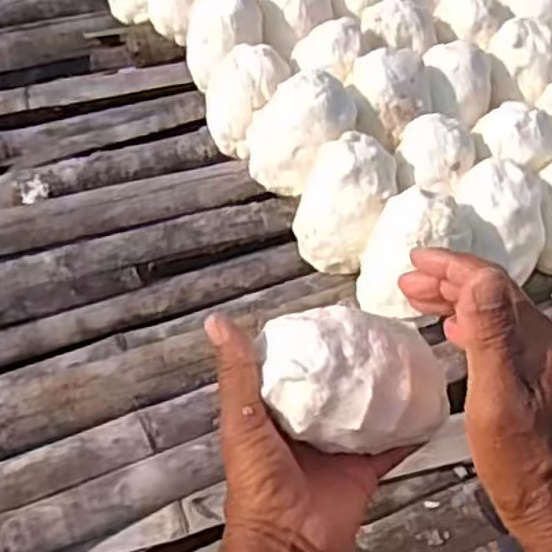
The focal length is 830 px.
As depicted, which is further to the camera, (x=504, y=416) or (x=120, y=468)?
(x=120, y=468)

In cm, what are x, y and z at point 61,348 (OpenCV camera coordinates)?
(-17.0, 5.6, 68.6)

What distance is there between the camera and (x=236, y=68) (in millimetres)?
747

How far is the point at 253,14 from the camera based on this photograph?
795 millimetres

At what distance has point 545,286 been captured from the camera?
0.71 m

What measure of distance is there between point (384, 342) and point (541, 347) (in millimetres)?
104

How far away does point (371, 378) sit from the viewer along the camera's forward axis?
0.45 metres

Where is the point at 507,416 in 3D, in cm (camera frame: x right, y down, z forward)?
(9.9, 6.0, 35.4)

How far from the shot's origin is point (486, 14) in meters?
0.79

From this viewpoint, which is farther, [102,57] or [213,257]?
[102,57]

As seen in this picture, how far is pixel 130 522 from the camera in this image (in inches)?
23.13

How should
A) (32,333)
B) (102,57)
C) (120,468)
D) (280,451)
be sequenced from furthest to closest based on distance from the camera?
(102,57)
(32,333)
(120,468)
(280,451)

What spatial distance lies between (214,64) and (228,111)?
0.195 ft

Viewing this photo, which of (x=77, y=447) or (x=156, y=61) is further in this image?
(x=156, y=61)

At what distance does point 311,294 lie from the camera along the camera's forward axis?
0.70 m

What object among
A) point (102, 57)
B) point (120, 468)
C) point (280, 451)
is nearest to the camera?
point (280, 451)

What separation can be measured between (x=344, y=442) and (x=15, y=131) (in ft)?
1.63

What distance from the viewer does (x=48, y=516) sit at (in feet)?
1.92

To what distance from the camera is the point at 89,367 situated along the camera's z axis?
65.3 centimetres

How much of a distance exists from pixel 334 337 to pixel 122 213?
1.091ft

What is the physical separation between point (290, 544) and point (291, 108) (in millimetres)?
394

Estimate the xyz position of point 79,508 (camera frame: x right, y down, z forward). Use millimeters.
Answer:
(-131, 155, 586)

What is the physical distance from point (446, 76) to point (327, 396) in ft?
1.33
